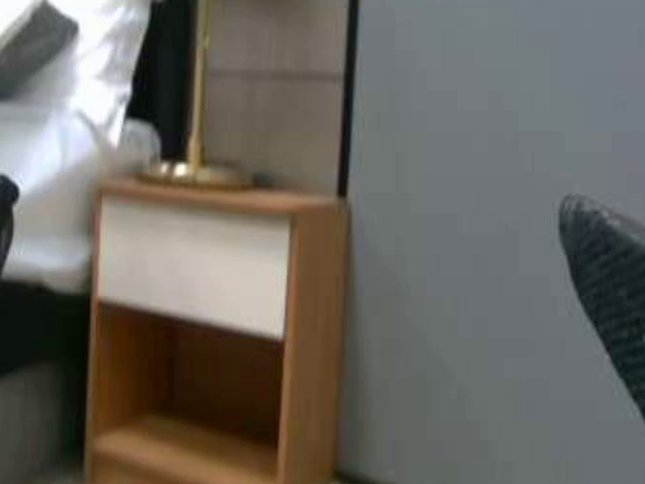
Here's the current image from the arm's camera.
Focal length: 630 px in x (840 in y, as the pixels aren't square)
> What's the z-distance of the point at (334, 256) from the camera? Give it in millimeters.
1177
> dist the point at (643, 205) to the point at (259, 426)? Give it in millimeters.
753
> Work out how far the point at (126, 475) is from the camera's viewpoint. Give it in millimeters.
1103
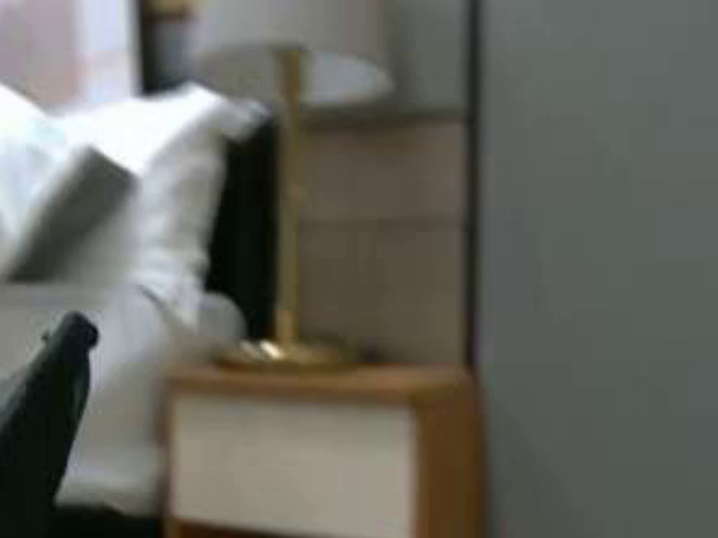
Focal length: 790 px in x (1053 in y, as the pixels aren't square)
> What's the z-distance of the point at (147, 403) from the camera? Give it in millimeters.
1117
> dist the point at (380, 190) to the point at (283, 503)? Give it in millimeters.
468
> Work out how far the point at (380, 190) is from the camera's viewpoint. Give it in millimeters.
1352
